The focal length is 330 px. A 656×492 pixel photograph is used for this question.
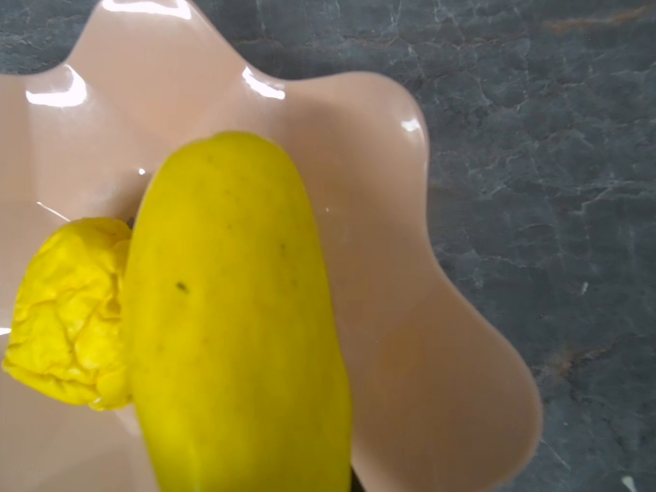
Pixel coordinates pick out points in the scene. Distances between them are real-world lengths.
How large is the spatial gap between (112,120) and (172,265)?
10.2 cm

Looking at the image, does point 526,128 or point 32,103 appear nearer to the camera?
point 32,103

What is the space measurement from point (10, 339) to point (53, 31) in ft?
0.557

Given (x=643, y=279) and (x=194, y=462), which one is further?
(x=643, y=279)

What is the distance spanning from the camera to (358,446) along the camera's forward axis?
13.2 centimetres

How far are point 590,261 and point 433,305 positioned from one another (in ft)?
0.381

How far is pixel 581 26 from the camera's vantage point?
20.8 cm

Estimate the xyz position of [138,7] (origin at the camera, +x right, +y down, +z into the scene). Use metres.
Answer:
(-0.068, -0.081, 0.108)

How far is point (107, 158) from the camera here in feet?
0.416

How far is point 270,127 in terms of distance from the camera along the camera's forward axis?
129 mm

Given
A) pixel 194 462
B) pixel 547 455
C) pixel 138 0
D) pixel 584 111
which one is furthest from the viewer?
pixel 584 111

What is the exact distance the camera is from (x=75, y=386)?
0.095 meters

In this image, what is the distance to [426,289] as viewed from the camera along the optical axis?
12.4 centimetres

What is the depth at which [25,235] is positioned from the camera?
122mm

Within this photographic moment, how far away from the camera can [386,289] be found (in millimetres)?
134

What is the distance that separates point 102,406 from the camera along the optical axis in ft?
0.332

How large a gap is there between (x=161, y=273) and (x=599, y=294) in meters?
0.210

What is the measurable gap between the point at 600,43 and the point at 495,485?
220mm

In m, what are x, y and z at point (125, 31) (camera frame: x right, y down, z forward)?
(-0.076, -0.075, 0.110)

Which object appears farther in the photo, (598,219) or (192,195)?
(598,219)

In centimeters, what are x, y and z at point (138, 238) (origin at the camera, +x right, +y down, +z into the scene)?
(-4.1, -0.2, 6.5)

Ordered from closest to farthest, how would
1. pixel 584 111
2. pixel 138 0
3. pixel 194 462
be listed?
pixel 194 462
pixel 138 0
pixel 584 111

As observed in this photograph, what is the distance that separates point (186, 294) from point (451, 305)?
3.63 inches
